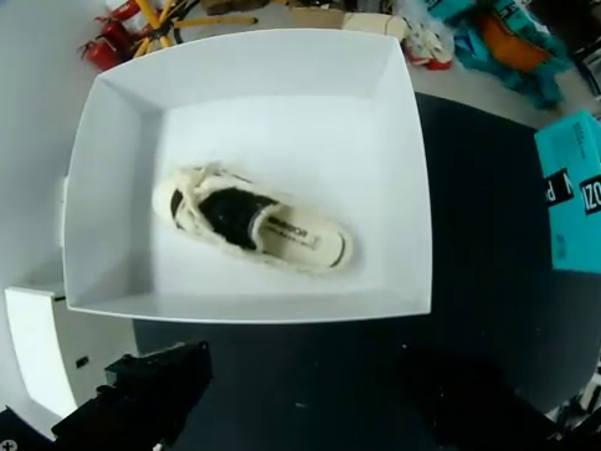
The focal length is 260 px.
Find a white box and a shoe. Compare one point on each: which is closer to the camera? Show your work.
White box: pixel (304, 111), depth ≈ 33.9 cm
Shoe: pixel (216, 206), depth ≈ 28.1 cm
Comparison: 28.1 < 33.9
Closer to the camera: shoe
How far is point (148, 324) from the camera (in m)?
0.342
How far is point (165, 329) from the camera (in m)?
0.342
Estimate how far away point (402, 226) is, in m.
0.267
